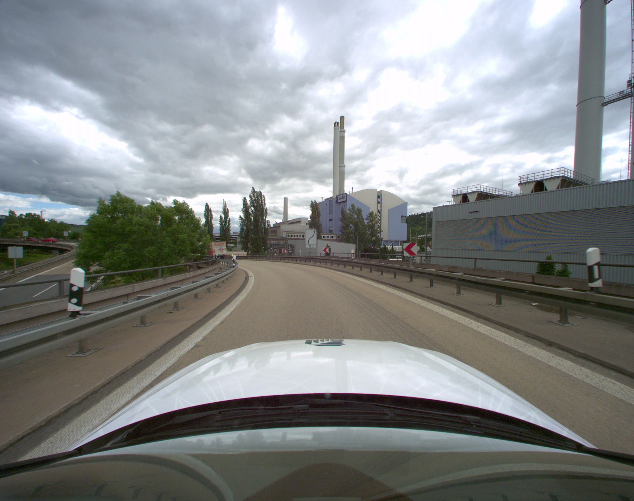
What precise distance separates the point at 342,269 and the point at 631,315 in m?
13.4

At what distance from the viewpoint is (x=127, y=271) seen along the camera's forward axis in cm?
1486

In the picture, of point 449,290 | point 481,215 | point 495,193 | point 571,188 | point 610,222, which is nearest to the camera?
point 449,290

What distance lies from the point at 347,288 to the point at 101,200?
17451mm

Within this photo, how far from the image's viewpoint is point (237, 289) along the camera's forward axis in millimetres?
9855

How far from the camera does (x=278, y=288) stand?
32.5ft

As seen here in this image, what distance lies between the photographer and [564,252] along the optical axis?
1128 inches

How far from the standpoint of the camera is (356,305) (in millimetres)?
6247

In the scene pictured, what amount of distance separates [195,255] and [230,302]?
550 inches

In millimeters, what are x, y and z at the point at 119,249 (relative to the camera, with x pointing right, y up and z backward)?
(-13813, -32, -16251)

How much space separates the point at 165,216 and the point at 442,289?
17.1m

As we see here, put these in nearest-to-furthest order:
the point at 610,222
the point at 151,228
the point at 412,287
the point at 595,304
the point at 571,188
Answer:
the point at 595,304
the point at 412,287
the point at 151,228
the point at 610,222
the point at 571,188

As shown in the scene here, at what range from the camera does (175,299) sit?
550 centimetres

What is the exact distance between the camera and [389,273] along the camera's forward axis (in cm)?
1259

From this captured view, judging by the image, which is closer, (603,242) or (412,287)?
(412,287)

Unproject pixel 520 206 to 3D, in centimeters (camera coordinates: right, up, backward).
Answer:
(2737, 571, -3254)

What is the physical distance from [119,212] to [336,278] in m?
15.2

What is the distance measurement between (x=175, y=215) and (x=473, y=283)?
61.1 ft

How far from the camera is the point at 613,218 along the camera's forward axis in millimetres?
25226

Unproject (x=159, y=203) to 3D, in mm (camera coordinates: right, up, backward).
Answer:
(-12615, 3527, -18493)

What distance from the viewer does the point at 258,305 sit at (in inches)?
271

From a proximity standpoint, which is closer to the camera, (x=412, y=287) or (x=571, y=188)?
(x=412, y=287)

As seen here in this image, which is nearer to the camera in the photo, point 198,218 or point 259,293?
point 259,293
